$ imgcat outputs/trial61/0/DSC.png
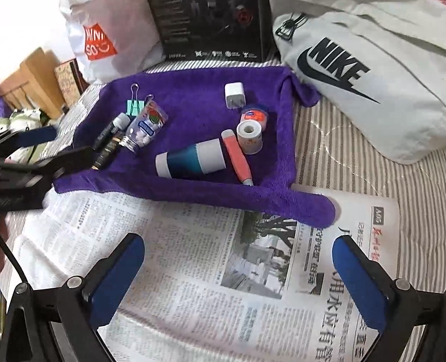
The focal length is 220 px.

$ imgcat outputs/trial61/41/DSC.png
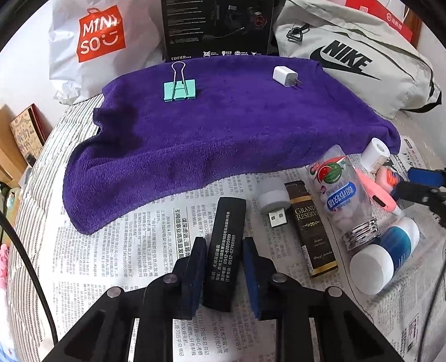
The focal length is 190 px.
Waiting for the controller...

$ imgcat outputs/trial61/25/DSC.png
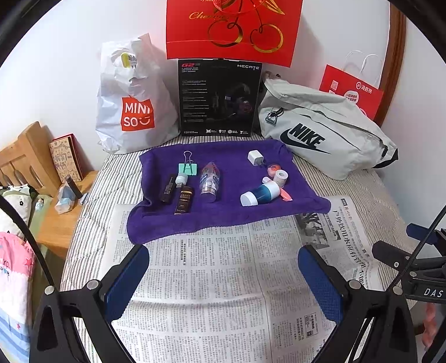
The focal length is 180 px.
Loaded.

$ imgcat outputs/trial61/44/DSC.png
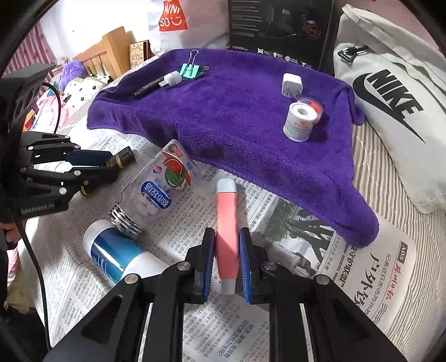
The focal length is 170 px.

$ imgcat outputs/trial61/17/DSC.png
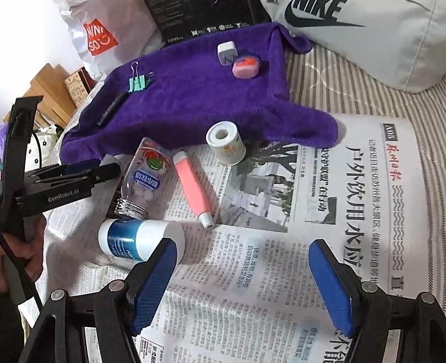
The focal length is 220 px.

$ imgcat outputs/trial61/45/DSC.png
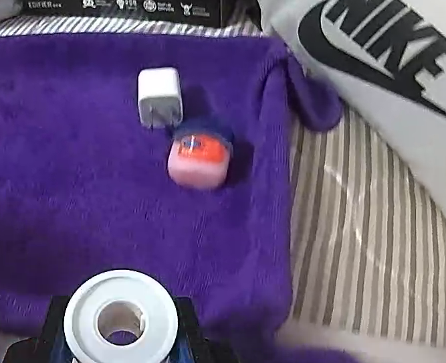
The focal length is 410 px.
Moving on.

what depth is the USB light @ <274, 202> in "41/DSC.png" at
122 millimetres
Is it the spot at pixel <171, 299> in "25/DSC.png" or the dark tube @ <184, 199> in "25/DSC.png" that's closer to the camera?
the spot at pixel <171, 299> in "25/DSC.png"
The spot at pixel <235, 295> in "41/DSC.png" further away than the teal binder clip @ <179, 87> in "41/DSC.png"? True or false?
false
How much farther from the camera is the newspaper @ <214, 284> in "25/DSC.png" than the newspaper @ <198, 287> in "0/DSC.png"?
39 millimetres
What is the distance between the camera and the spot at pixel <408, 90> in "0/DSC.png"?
148 millimetres
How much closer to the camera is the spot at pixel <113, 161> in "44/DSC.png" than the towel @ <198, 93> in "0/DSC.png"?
181 millimetres
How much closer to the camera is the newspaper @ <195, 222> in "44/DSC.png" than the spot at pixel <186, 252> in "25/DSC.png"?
145 millimetres
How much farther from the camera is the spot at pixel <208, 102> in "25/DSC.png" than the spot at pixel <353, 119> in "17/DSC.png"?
271 millimetres
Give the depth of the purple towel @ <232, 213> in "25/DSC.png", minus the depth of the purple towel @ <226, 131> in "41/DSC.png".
116 millimetres
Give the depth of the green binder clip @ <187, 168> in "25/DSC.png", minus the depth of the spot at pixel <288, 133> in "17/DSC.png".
213 millimetres
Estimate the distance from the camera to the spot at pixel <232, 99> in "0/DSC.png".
292 millimetres
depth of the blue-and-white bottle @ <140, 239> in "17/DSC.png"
155 millimetres
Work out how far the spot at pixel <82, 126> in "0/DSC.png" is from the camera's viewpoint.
312 millimetres
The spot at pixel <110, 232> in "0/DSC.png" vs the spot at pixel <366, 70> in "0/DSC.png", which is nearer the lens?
the spot at pixel <366, 70> in "0/DSC.png"
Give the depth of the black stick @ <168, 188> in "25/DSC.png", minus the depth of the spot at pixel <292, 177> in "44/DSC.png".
243 millimetres
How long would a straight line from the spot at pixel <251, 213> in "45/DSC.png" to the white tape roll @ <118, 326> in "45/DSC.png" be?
115 millimetres
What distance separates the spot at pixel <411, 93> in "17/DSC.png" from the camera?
176 millimetres
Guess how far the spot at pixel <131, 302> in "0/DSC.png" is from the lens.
198 millimetres
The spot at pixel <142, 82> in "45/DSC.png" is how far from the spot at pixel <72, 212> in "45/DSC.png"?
95 millimetres
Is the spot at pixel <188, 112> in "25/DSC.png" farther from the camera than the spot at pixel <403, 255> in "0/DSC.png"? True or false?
true
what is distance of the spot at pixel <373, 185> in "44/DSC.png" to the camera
140 millimetres
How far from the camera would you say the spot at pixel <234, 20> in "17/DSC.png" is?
339 millimetres
